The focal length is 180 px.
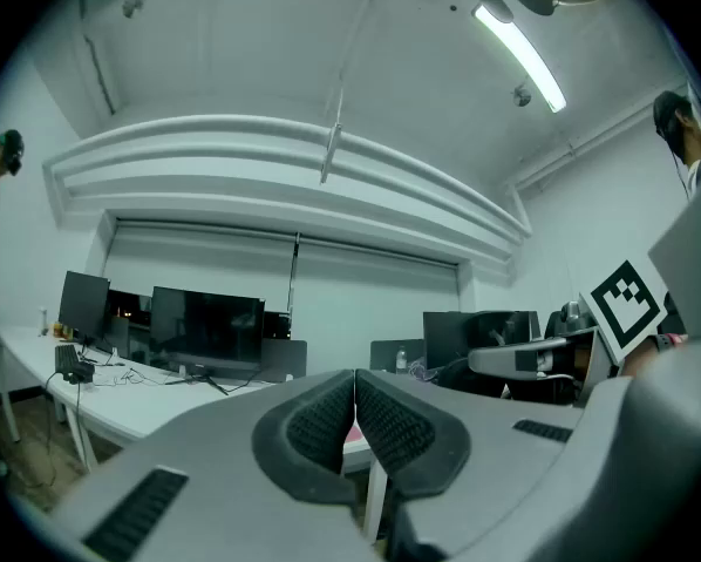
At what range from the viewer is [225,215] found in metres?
1.12

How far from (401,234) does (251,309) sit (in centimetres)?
129.2

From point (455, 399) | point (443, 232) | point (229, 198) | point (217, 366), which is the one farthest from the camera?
point (443, 232)

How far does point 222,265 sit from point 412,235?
161.4 cm

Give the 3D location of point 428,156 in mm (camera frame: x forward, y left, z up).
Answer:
(1867, -967, 1570)

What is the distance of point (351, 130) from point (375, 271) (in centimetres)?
156.3

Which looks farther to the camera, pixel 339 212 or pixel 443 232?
pixel 443 232

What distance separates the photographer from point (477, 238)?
1.77 m

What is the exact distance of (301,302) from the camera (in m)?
1.34

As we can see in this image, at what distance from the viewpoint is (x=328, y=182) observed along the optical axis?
1268 millimetres

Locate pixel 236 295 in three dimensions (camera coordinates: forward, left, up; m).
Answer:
(1.201, 0.851, -0.102)

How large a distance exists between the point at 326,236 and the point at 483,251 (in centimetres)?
200.3

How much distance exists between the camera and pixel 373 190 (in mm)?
1385

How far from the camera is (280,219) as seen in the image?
122.6 cm

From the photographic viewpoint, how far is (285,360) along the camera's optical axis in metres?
0.94

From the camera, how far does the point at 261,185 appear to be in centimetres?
113.5

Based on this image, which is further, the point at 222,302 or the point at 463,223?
the point at 463,223

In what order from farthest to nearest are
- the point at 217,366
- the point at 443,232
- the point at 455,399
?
the point at 443,232 > the point at 217,366 > the point at 455,399

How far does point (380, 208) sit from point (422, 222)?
0.45 meters

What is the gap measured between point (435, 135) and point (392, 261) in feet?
5.27

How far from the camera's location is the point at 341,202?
133.7cm

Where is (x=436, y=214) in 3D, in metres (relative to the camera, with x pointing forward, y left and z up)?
(1.585, -0.841, 0.661)

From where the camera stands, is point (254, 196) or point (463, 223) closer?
point (254, 196)
